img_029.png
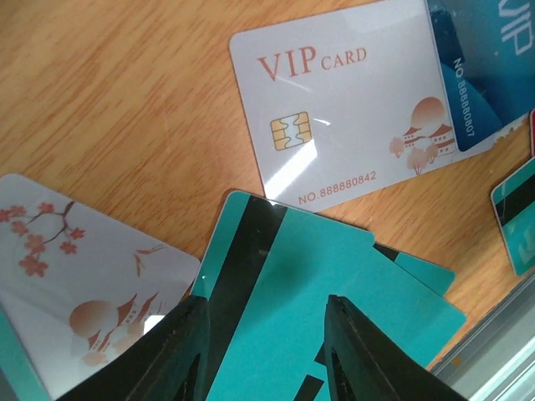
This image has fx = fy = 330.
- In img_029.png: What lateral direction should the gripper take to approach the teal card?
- Right.
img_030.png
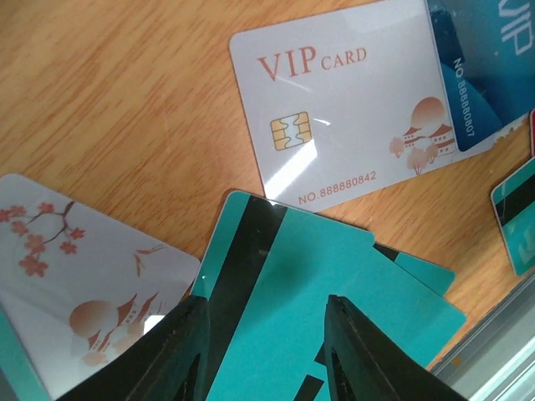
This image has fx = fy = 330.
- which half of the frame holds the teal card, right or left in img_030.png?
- Right.
